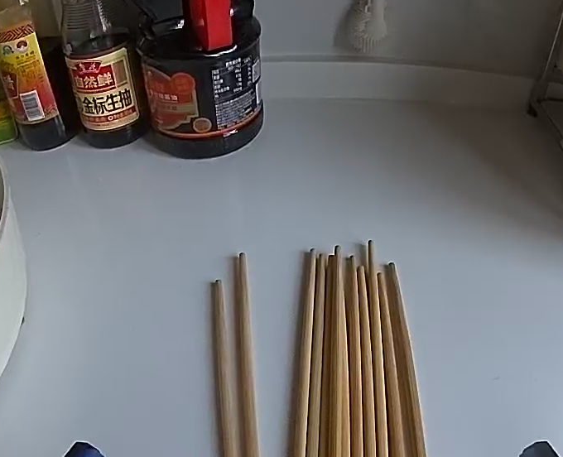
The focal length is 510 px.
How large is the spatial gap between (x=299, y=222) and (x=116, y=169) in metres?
0.177

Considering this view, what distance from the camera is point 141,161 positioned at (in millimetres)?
443

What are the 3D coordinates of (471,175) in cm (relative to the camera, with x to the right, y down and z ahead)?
(16.5, -5.1, 42.4)

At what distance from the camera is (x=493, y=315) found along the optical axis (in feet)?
1.055

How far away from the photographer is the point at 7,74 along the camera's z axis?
397mm

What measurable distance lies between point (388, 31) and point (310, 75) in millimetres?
89

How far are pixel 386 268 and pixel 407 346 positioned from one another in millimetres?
66

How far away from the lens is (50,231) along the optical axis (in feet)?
1.266

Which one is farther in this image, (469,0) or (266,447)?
(469,0)

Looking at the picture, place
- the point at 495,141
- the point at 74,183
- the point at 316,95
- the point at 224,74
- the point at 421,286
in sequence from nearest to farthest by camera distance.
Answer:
1. the point at 421,286
2. the point at 224,74
3. the point at 74,183
4. the point at 495,141
5. the point at 316,95

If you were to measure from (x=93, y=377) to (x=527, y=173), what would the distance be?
1.301ft

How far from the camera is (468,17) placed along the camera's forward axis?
446 mm

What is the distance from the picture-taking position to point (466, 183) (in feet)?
1.368

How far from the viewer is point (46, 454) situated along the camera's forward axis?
0.842 feet

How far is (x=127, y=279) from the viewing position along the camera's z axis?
34.9cm

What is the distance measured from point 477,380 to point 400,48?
12.99 inches

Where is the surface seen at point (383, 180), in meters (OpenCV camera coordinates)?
(0.084, -0.042, 0.418)

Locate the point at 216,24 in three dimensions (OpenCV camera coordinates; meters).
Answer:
(-0.048, -0.151, 0.351)

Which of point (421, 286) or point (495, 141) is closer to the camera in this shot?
point (421, 286)

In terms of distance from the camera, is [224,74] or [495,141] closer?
[224,74]

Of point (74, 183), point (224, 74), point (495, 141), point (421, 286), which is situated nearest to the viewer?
point (421, 286)

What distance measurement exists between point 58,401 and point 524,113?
516mm

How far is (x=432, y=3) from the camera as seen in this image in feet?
1.438
